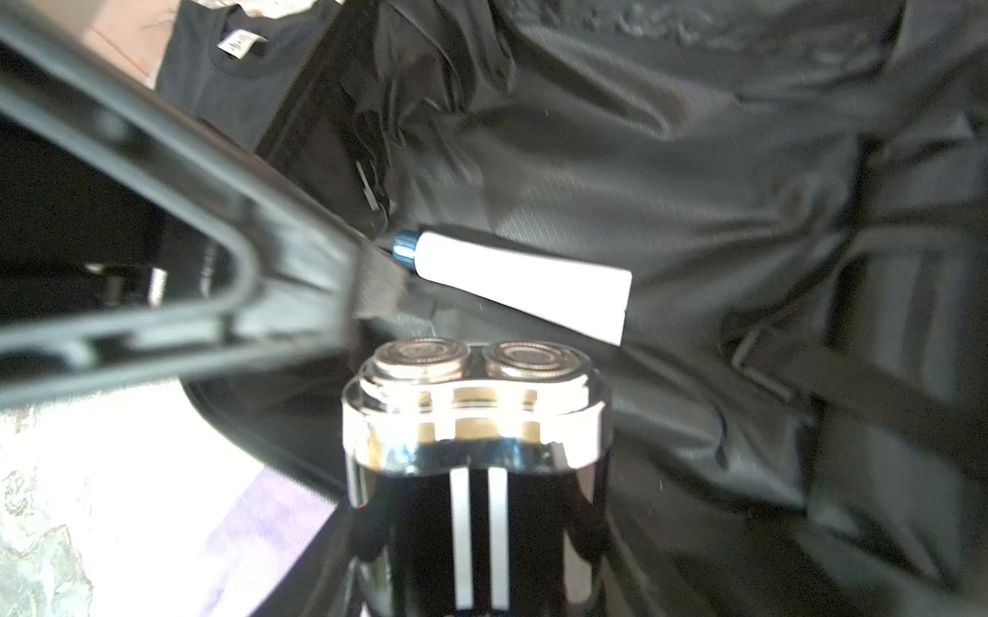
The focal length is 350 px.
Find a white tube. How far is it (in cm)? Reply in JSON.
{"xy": [524, 283], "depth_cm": 24.1}
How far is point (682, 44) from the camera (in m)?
0.226
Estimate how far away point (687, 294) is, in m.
0.222
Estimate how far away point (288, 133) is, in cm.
20.9
